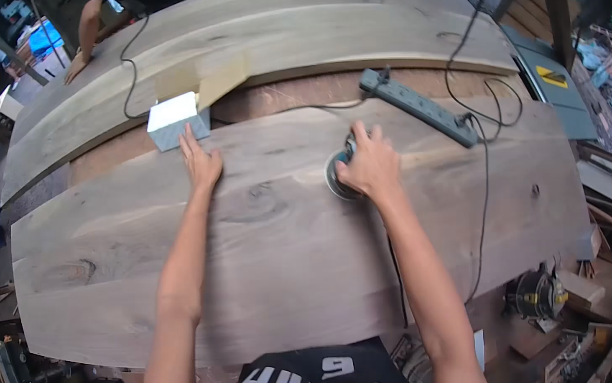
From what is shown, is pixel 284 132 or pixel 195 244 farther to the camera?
pixel 284 132

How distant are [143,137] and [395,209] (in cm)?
70.2

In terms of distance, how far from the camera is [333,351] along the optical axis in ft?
1.477

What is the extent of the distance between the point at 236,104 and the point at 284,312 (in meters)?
0.544

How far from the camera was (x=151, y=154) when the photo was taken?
56.9cm

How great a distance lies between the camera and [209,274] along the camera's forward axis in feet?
1.666

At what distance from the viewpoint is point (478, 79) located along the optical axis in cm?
70.7

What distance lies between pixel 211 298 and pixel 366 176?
0.402 meters

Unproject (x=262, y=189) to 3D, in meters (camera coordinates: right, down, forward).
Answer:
(-0.094, -0.006, 0.559)

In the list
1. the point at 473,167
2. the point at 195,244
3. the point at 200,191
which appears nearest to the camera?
the point at 195,244

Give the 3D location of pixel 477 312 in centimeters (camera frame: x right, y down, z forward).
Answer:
(109.2, 73.2, 123.0)

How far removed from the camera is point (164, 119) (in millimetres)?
504

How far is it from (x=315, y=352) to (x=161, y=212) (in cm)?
47.5

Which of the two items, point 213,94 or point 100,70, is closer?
point 213,94

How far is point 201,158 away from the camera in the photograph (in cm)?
49.5

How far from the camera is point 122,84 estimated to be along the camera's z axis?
1.962 ft

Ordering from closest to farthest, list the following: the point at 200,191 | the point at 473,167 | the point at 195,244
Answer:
the point at 195,244
the point at 200,191
the point at 473,167

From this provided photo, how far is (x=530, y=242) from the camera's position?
560mm

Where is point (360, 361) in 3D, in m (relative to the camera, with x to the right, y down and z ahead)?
(0.099, 0.308, 0.391)

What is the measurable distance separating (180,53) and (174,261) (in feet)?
1.975

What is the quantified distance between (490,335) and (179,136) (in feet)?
6.197

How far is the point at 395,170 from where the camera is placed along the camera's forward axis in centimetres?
39.7

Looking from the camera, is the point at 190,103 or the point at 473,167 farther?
the point at 473,167
